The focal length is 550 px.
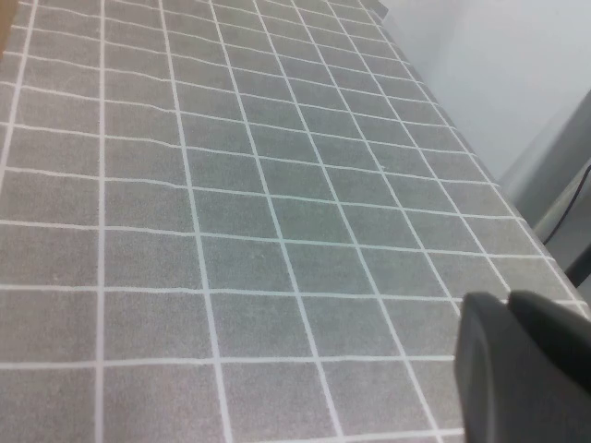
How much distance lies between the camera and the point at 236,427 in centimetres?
22.3

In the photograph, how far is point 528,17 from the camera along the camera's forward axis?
0.655m

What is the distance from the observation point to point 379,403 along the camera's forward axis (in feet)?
0.833

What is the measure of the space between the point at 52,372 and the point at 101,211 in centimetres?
9.5

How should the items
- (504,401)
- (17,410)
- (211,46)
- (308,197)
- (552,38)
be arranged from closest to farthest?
(504,401) < (17,410) < (308,197) < (211,46) < (552,38)

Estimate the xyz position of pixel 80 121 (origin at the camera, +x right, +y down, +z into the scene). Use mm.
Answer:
(-124, -64, 335)

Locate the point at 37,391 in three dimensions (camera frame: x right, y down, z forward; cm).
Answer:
(-9.3, 6.1, 20.8)

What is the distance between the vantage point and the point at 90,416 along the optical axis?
0.679ft

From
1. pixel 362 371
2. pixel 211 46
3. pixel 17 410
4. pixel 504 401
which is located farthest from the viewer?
pixel 211 46

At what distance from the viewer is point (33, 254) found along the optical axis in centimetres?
25.3

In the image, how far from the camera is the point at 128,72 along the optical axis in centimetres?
39.2

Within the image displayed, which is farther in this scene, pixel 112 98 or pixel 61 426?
pixel 112 98

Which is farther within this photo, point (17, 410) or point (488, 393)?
point (17, 410)

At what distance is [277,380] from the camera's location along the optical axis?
245mm

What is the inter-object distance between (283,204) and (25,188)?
14.1cm

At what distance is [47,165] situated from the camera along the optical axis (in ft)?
0.977

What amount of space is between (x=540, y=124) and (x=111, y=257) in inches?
24.12

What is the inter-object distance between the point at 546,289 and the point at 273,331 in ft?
0.658

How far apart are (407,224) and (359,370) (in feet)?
0.434

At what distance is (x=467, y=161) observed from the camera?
46.2 cm

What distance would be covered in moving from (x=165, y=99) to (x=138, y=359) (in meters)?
0.209

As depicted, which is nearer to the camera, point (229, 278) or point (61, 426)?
point (61, 426)

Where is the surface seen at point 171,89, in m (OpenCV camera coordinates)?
(-0.082, -0.098, 0.394)
